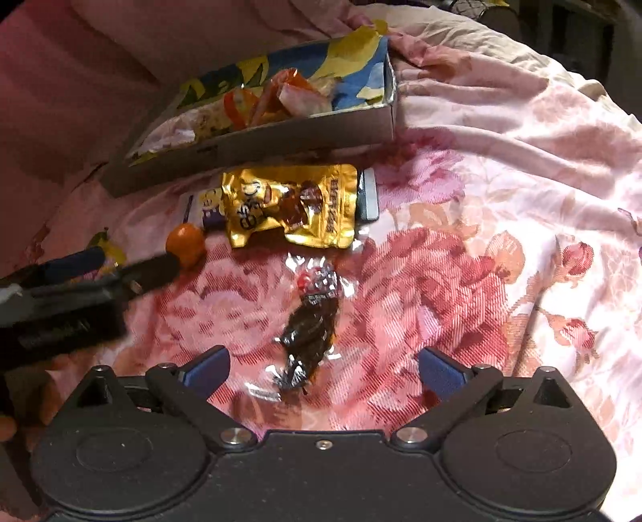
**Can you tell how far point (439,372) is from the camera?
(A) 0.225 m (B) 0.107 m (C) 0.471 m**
B

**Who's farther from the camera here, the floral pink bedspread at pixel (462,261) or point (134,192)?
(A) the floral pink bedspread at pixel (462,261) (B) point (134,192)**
B

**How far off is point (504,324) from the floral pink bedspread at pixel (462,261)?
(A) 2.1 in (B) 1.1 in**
A

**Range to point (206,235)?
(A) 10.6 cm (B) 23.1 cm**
B

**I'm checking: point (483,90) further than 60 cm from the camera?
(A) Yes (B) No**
B

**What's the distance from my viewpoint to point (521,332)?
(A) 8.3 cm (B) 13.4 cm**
B

